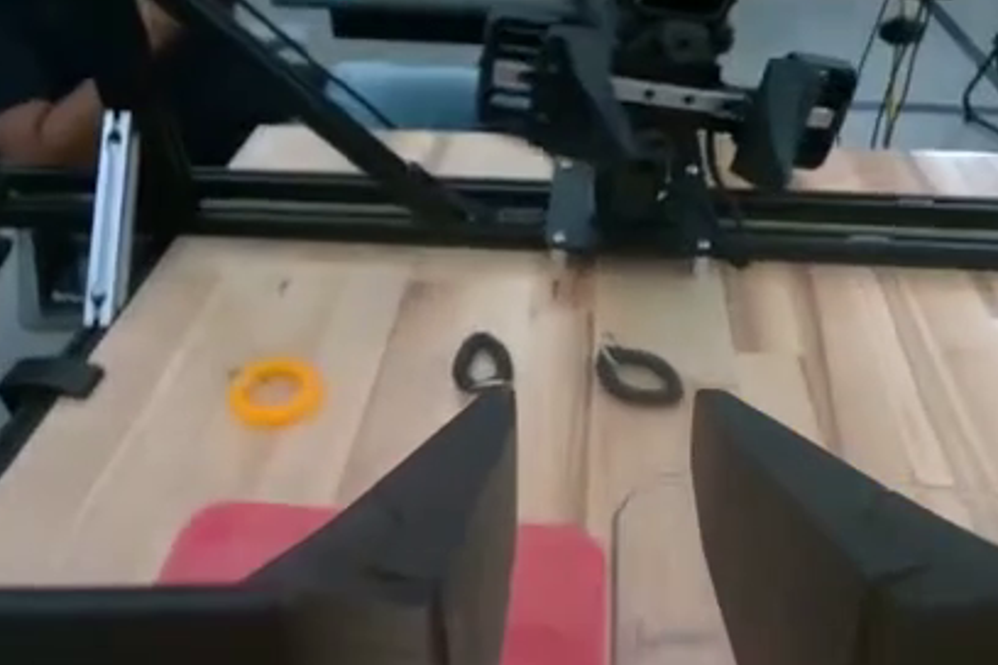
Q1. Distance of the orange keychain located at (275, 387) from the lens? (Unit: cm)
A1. 50.2

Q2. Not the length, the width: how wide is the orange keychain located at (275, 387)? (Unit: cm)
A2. 6.0

